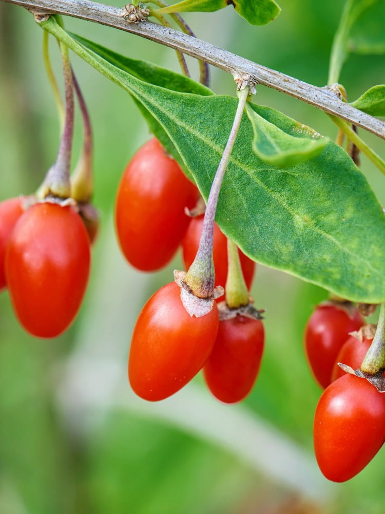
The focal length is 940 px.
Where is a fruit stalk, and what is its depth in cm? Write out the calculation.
Location: (204, 253)
Edge pixels: (196, 296), (247, 85)
Span in pixels = sqrt((247 - 196)^2 + (296 - 85)^2) = 217 px
Real span: about 2.6 cm
Depth = focal length * real span / span in pixels = 940 * 2.6 / 217 = 11.3 cm
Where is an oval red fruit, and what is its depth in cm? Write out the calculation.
Location: (47, 268)
Edge pixels: (43, 336), (52, 203)
Span in pixels = sqrt((52 - 43)^2 + (336 - 203)^2) = 133 px
Real span: about 1.9 cm
Depth = focal length * real span / span in pixels = 940 * 1.9 / 133 = 13.4 cm
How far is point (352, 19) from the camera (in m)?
0.154
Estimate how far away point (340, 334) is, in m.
0.134
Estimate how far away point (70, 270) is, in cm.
13.1
